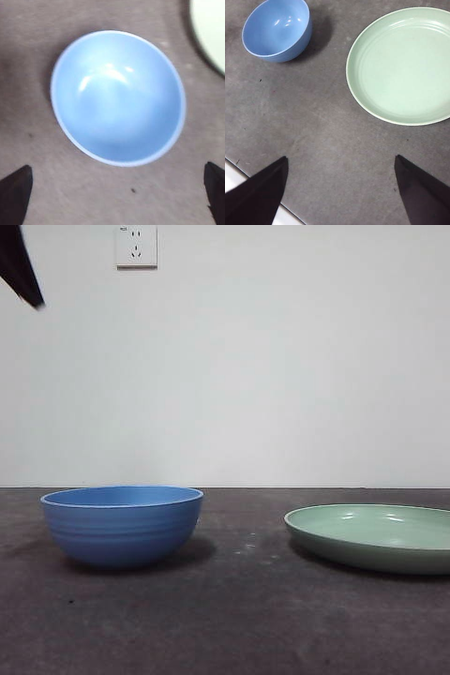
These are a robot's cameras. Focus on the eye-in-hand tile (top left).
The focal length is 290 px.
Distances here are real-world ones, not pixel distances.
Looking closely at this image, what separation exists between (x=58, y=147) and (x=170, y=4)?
0.25m

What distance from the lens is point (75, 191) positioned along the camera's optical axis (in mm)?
299

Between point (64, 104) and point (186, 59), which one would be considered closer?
point (64, 104)

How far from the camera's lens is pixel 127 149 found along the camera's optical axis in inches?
11.67

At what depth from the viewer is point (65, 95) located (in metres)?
0.29

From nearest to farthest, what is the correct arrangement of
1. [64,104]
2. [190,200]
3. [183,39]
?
[64,104], [190,200], [183,39]

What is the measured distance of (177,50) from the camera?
1.237ft

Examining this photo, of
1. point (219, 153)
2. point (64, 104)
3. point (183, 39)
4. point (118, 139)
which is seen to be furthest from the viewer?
point (183, 39)

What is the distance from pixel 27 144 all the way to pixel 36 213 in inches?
2.65

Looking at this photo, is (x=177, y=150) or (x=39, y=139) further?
(x=177, y=150)

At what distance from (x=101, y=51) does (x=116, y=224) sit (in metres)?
0.18

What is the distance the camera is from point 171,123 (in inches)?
11.71

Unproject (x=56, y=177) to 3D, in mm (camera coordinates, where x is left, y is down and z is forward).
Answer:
(57, 67, 297)

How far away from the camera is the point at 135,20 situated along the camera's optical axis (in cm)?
36.9

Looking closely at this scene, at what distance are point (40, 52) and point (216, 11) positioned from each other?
0.848 feet

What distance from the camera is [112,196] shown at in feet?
1.01

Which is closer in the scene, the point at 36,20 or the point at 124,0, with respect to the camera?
the point at 36,20

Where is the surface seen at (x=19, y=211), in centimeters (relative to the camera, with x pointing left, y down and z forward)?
(3.5, 3.7, 11.1)

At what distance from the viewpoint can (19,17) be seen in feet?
1.06

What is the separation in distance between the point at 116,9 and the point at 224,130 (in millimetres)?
209

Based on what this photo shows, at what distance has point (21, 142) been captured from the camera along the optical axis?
295 millimetres

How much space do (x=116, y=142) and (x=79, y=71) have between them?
8.5cm

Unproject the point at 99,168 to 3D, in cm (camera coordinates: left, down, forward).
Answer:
(1.4, 6.1, 31.2)
